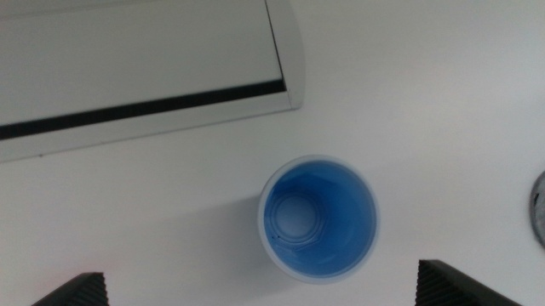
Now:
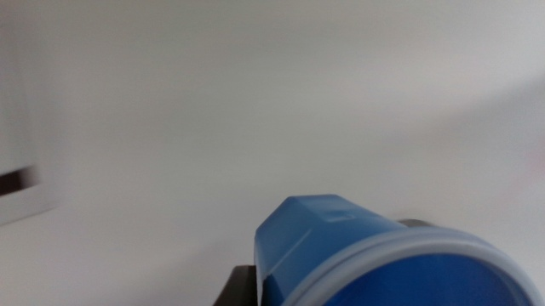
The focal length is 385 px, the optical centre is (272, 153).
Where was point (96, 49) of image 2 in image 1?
out of view
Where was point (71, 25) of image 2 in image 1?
out of view
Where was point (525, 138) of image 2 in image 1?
out of view
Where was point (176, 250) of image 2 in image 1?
[367, 162]
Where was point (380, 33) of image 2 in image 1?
out of view
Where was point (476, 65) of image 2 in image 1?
out of view
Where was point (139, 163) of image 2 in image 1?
[343, 86]
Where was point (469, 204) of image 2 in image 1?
out of view
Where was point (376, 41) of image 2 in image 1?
out of view
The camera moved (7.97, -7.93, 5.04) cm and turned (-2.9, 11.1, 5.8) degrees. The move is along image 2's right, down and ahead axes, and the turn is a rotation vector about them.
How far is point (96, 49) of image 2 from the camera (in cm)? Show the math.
In image 1: out of view, so can't triangulate
Depth by eye ≈ 25.8 cm
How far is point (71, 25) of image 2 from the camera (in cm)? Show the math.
In image 1: out of view, so can't triangulate
Depth by eye ≈ 25.5 cm
